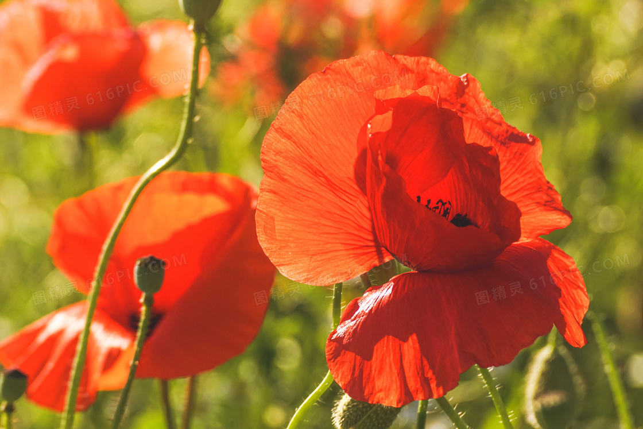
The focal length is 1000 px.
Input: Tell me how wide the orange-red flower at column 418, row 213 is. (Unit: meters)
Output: 0.084 meters
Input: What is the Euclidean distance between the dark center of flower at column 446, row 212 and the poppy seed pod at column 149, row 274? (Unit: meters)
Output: 0.079 meters
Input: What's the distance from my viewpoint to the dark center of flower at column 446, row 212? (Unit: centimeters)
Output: 26.4 centimeters
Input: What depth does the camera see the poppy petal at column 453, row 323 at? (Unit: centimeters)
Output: 22.8 centimeters
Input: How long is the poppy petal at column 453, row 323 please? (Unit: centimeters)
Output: 6.2 centimeters
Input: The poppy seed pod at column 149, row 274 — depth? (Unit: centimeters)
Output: 25.4 centimeters
